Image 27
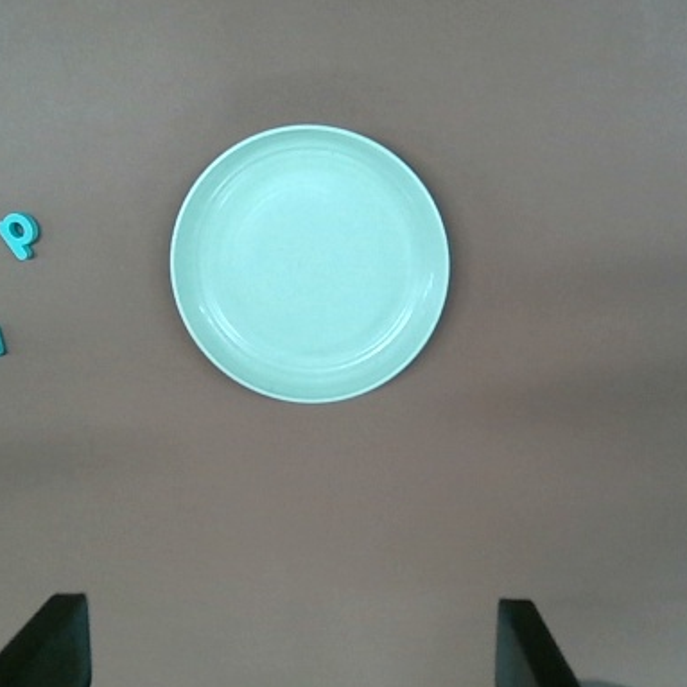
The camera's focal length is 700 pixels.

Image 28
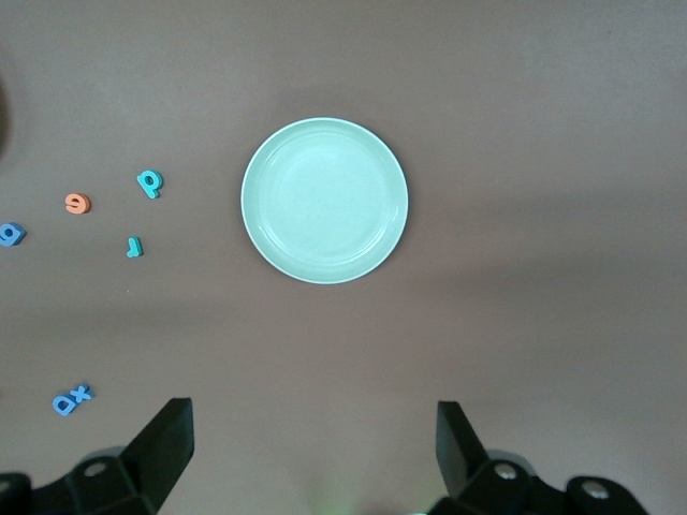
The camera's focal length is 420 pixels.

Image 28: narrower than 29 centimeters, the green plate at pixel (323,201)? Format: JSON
{"value": true}
